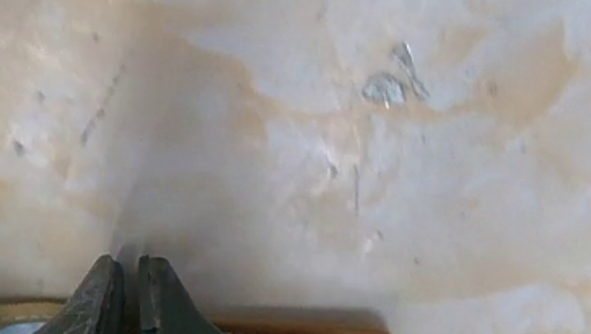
Measure the spot at (438, 108) to the spot at (199, 168), straight line. Answer in millimetres. Answer in a sentence. The distance of the spot at (438, 108) from the spot at (199, 168) is about 48 mm.
Distance of the spot at (528, 149) from the lens (millimetres)? Answer in a sentence. From where the picture was taken, the spot at (528, 149) is about 150 mm away.
Less than 300 mm between the lens and the spot at (199, 168)? True or false? True.
Please determine how far apart the spot at (118, 281) and the spot at (51, 90) are. Answer in millimetres. Answer in a sentence. The spot at (118, 281) and the spot at (51, 90) sit about 41 mm from each other.
what depth is the spot at (118, 281) at
Answer in millimetres. Answer in a sentence. The spot at (118, 281) lies at roughly 139 mm from the camera.
Give the depth of the spot at (51, 90) relative to the camera. Answer in millimetres. Answer in a sentence. Along the camera's viewing axis, the spot at (51, 90) is 134 mm out.
